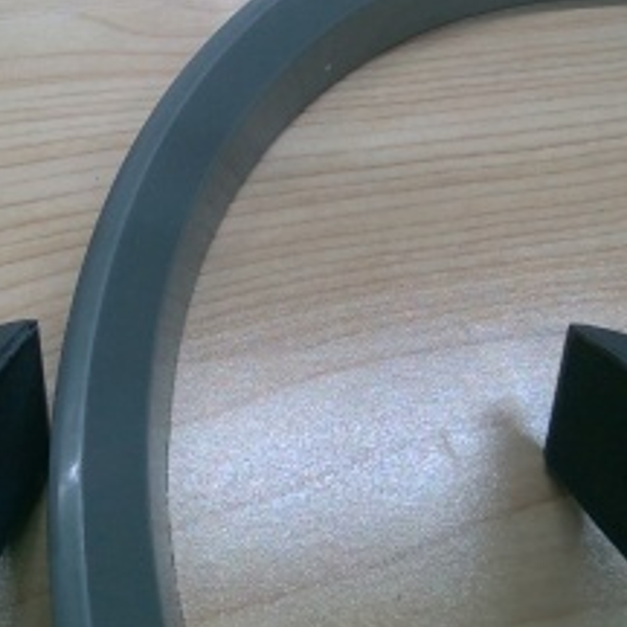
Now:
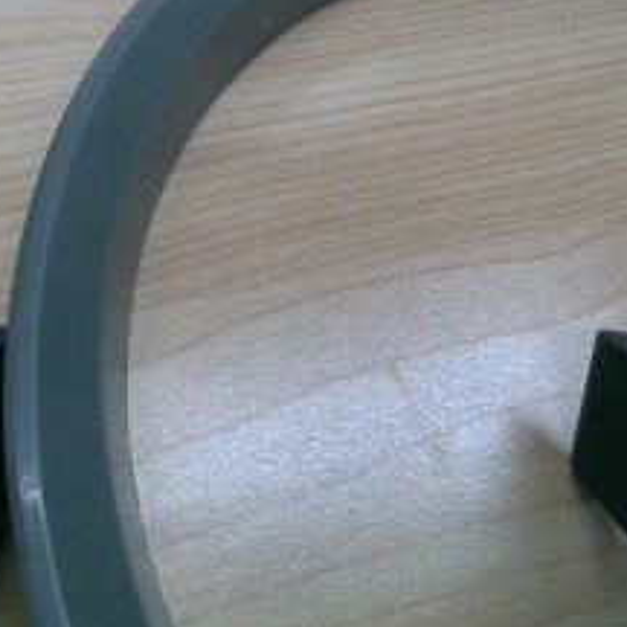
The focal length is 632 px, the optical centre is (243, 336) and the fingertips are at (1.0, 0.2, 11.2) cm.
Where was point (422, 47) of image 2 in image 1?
[485, 101]
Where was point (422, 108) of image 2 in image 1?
[483, 166]
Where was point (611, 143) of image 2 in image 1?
out of view
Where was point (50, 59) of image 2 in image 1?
[105, 94]
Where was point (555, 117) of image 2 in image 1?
[622, 182]
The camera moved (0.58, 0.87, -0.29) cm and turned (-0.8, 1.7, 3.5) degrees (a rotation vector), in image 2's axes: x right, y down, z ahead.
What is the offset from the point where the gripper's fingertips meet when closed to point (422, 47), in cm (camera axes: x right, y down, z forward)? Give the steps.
Match in image 1: (485, 101)
Lens distortion: small
Corrected for the turn = (485, 101) rotated by (0.8, -1.7, -3.5) degrees = (450, 80)
Parallax in y = 80 - 47 = 33 px
Pixels from centre = 80 - 336 = -256 px
Depth = (focal length × move down - pixels from centre × move ahead) / parallax = (632 × 0.87 - (-256) × (-0.29)) / 33 = (549.84 - 74.24) / 33 = 475.6 / 33 = 14.4 cm
Right of the camera = (x - centre x) × depth / focal length = (422 - 243) × 14.4 / 632 = 4.1 cm
Down from the camera = (y - centre y) × depth / focal length = (47 - 336) × 14.4 / 632 = -6.6 cm
Offset = (right, down, depth) - fingertips = (4.1, -6.6, 14.4) - (1.0, 0.2, 11.2) = (3.1, -6.8, 3.2) cm
Between the fingers? no
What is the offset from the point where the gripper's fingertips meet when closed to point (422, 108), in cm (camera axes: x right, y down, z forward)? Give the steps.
Match in image 1: (483, 166)
Lens distortion: small
Corrected for the turn = (483, 166) rotated by (0.8, -1.7, -3.5) degrees = (452, 145)
Parallax in y = 145 - 108 = 37 px
Pixels from centre = 145 - 336 = -191 px
Depth = (focal length × move down - pixels from centre × move ahead) / parallax = (632 × 0.87 - (-191) × (-0.29)) / 37 = (549.84 - 55.39) / 37 = 494.45 / 37 = 13.4 cm
Right of the camera = (x - centre x) × depth / focal length = (422 - 243) × 13.4 / 632 = 3.8 cm
Down from the camera = (y - centre y) × depth / focal length = (108 - 336) × 13.4 / 632 = -4.8 cm
Offset = (right, down, depth) - fingertips = (3.8, -4.8, 13.4) - (1.0, 0.2, 11.2) = (2.8, -5.0, 2.2) cm
Between the fingers? no
